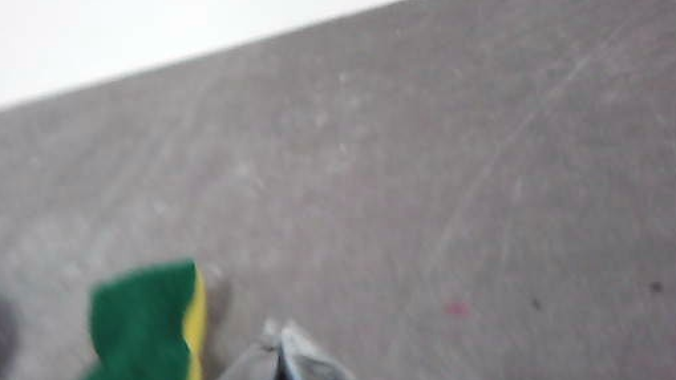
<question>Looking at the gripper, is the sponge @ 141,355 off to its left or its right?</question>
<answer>Left.</answer>
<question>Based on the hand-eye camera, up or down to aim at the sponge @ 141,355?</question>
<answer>Down.</answer>
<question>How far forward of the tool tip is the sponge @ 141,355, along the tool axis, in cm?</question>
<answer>14.6 centimetres.</answer>
